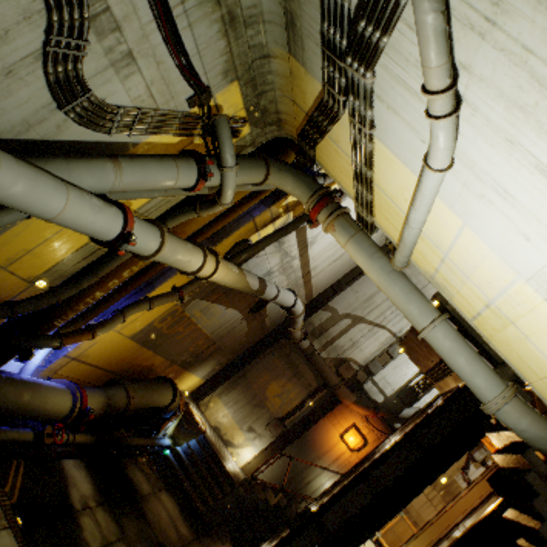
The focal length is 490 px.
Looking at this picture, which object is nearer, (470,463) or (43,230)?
(43,230)

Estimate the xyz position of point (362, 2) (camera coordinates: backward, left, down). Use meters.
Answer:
(-4.86, -0.90, -2.73)

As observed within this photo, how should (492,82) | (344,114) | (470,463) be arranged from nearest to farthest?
(492,82)
(344,114)
(470,463)

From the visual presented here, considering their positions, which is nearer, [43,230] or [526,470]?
[43,230]

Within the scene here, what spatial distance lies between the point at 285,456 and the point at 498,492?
29.0 feet

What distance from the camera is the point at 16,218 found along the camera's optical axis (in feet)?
19.7

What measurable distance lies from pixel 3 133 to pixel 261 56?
3.70 meters

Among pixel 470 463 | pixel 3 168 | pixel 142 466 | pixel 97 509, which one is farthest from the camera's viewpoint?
pixel 470 463

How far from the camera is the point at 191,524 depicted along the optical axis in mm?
13944

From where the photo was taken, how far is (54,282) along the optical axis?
8.58 metres

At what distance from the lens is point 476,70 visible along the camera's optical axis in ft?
13.6

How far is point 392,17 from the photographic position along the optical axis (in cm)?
439

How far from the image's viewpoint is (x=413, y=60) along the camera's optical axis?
477 centimetres

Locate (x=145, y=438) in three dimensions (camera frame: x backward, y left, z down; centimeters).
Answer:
(-1419, 361, 465)

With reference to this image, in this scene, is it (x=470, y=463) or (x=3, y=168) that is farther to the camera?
(x=470, y=463)

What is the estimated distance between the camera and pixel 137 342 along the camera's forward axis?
12.7 m

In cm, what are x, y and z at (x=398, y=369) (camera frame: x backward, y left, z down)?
(-1928, -490, 372)

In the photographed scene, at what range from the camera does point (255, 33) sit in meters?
6.88

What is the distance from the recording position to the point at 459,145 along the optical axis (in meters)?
5.00

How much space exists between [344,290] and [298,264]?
5254 millimetres

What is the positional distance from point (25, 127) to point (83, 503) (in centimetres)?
707

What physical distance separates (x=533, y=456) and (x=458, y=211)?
6.56 m

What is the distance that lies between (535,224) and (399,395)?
1503 cm
